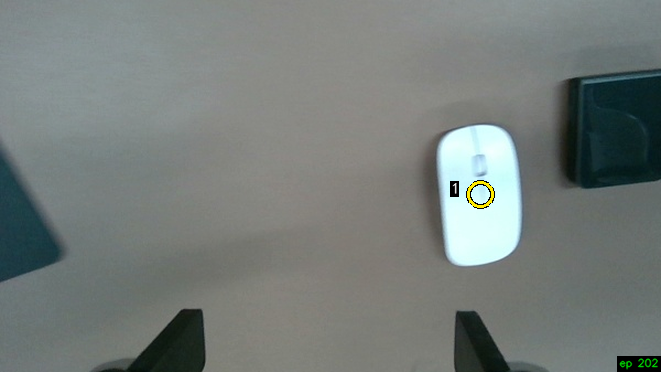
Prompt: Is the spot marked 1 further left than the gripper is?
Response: no

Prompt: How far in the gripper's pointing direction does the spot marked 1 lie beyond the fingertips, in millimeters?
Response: approx. 151 millimeters

